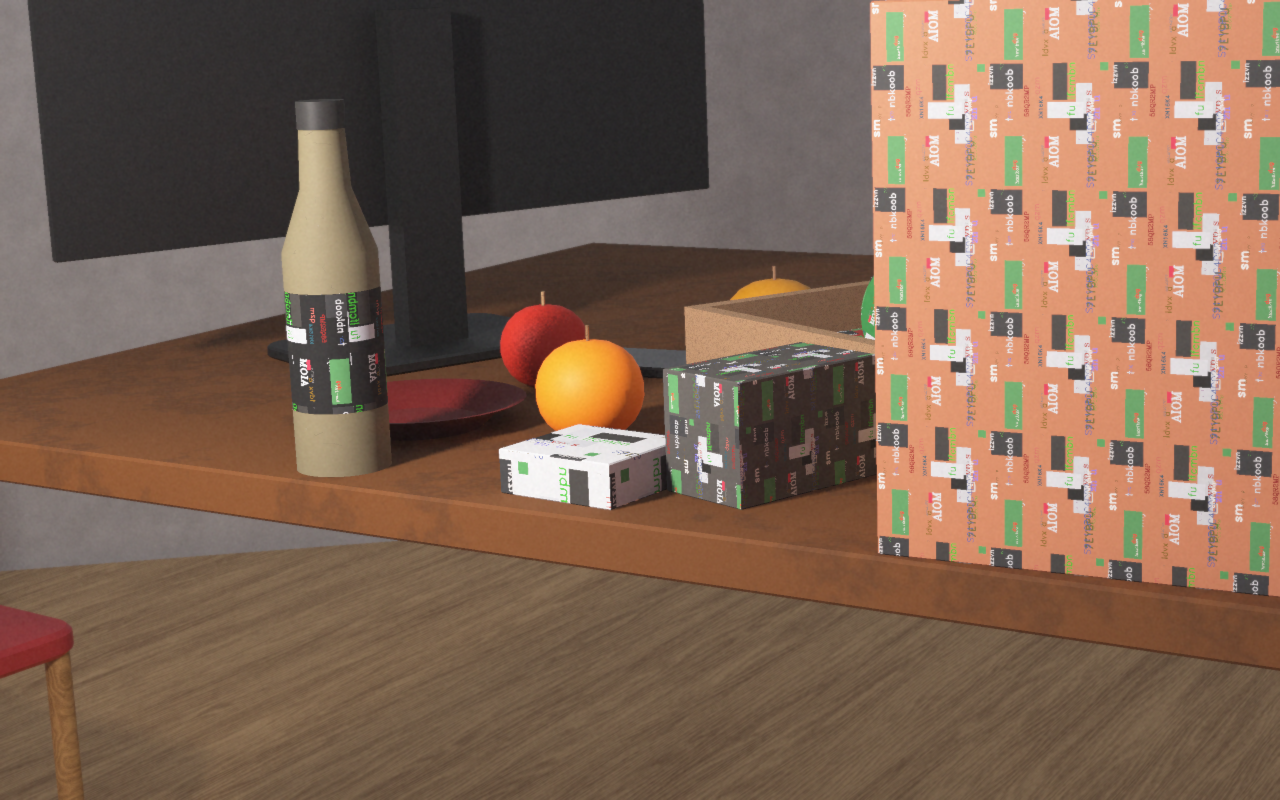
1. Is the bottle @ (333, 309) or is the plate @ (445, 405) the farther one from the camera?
the plate
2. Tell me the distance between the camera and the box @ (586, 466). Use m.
1.16 meters
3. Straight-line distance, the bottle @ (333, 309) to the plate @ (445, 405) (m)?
0.21 meters
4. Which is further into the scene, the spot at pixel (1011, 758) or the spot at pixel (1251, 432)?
the spot at pixel (1011, 758)
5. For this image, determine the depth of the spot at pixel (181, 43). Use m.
1.53 meters
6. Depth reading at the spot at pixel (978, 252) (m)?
0.99 meters
